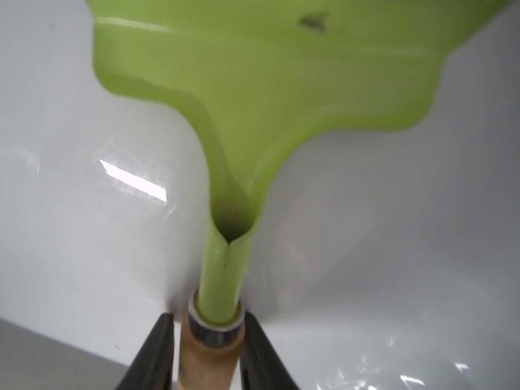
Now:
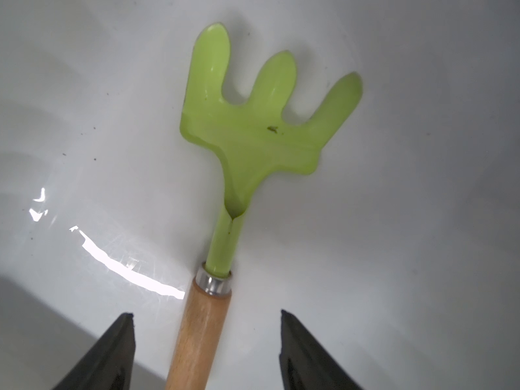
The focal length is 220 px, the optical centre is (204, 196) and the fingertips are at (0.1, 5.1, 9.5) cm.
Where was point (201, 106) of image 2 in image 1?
out of view
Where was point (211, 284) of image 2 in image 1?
[207, 334]
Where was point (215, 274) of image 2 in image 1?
[212, 322]
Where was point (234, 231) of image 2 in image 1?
[234, 262]
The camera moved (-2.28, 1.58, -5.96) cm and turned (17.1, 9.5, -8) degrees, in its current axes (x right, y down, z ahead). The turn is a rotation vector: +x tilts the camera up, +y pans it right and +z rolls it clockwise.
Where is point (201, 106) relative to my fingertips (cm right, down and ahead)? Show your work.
In image 1: out of view, so can't triangulate
Estimated depth: about 10.1 cm
Right of the camera: about -0.1 cm
Down from the camera: about -3.9 cm
Offset = (right, down, depth) - fingertips = (-0.1, -3.9, 10.1) - (0.1, 5.1, 9.5) = (-0.2, -9.0, 0.6) cm
If I closed now, would that point be between the fingertips? no
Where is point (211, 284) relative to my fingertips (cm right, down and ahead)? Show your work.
In image 1: (207, 334)
Lens distortion: small
Corrected for the turn = (207, 334) rotated by (-17.1, -9.5, 8) degrees = (134, 452)
Shift in y = 452 - 284 = 168 px
Pixels from centre = 452 - 196 = 256 px
Depth = (focal length * move down - pixels from centre * move ahead) / shift = (220 * 1.58 - 256 * (-5.96)) / 168 = (347.6 - (-1525.76)) / 168 = 1873.36 / 168 = 11.2 cm
Right of the camera: about 0.3 cm
Down from the camera: about 4.2 cm
Offset = (right, down, depth) - fingertips = (0.3, 4.2, 11.2) - (0.1, 5.1, 9.5) = (0.2, -0.9, 1.7) cm
If I closed now, would that point be between the fingertips? no
